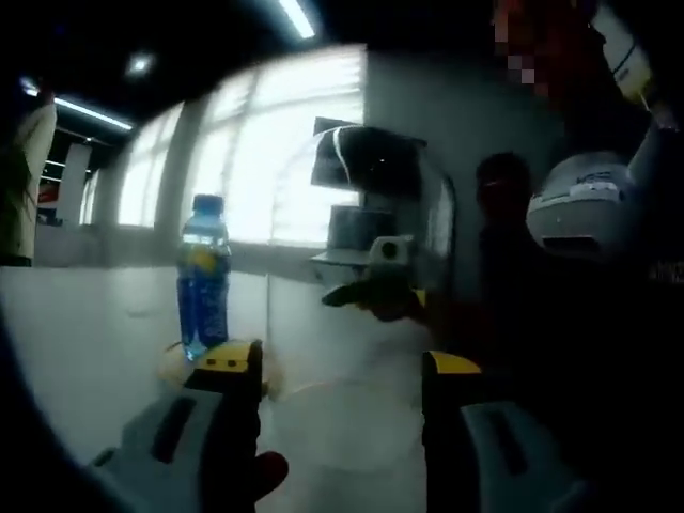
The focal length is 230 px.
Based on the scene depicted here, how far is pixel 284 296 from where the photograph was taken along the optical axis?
72.9 cm

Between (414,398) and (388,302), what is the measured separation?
0.153m

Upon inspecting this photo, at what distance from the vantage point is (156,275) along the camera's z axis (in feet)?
2.300

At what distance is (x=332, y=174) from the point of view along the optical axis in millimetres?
1044

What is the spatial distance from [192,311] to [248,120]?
2041mm

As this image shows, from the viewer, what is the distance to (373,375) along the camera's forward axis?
28.2 centimetres

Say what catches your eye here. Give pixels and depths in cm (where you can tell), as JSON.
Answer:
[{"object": "cover", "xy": [374, 266], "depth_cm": 36.7}, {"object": "white tabletop", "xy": [76, 353]}]

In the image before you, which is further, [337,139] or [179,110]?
[179,110]

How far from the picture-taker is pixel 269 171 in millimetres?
1568

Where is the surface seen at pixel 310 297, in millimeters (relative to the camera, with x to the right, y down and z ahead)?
(-130, 165, 755)

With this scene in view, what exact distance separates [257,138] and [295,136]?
0.379 metres

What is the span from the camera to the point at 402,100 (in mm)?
1266

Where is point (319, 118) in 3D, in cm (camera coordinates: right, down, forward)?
(-14.9, -66.7, 100.6)

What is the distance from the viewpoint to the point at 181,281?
20.6cm

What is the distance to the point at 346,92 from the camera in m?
1.442

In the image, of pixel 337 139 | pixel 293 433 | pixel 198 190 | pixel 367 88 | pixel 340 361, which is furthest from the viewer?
pixel 198 190

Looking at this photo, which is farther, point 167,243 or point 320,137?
point 167,243

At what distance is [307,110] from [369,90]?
1.681ft
